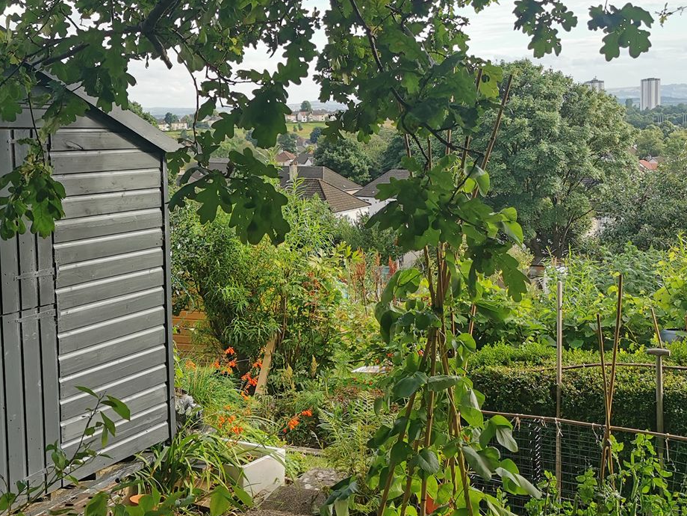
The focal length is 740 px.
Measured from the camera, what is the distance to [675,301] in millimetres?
7380

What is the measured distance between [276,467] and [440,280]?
13.6ft

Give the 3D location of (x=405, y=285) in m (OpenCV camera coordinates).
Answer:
(0.17, 0.07, 1.99)

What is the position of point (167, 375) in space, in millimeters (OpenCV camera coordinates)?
(-1227, 820, 5165)

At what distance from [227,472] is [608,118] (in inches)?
1250

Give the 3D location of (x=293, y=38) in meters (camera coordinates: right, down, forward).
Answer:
(-0.15, -0.63, 2.14)

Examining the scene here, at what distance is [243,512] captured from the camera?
5009mm

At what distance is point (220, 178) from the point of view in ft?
5.73

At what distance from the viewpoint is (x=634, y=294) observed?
380 inches

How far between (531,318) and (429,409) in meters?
5.06

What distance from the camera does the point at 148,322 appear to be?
16.4 feet

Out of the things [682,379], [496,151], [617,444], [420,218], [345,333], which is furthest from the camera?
[496,151]

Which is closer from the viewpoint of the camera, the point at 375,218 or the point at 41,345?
the point at 375,218

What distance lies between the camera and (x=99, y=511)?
112 centimetres

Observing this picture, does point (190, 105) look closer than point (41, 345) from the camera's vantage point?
Yes

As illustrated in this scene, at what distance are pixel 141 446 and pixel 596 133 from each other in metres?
31.5

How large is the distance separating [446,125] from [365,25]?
1.25 feet

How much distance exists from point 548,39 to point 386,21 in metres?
0.57

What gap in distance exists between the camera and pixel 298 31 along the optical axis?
2.19 m

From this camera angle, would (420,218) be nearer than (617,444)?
Yes

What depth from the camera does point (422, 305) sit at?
1.92 metres

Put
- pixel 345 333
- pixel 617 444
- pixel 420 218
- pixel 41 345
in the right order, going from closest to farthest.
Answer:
pixel 420 218, pixel 617 444, pixel 41 345, pixel 345 333

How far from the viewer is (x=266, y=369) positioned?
26.2 feet
